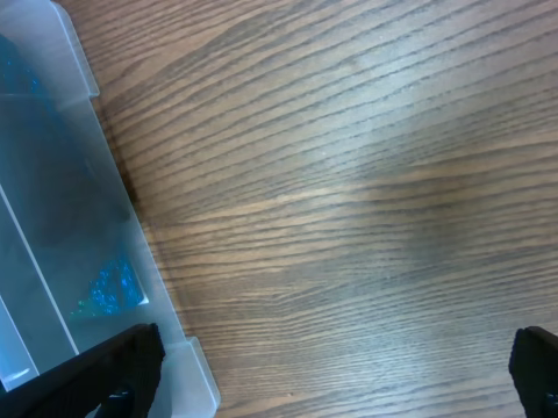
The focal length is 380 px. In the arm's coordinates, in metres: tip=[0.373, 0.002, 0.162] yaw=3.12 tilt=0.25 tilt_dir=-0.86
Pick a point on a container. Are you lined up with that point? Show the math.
Container: at (66, 285)
Spot straight below the gripper: (378, 199)
Gap right in the picture ≈ -0.183 m
Gap up in the picture ≈ -0.045 m
Picture right, in the arm's axes = (cos(yaw), sin(yaw)) = (cos(3.12), sin(3.12)) = (-1.000, 0.022)
Picture up, in the arm's axes = (-sin(yaw), cos(yaw)) = (-0.022, -1.000)
Move = gap right · picture right + gap up · picture up = -0.183 · (-1.000, 0.022) + (-0.045) · (-0.022, -1.000) = (0.184, 0.041) m
New position = tip + move = (0.373, 0.002) + (0.184, 0.041) = (0.557, 0.043) m
Length of the move = √(0.184² + 0.041²) = 0.189 m
Lined up (within 0.02 m)? 0.189 ≥ 0.02, so no
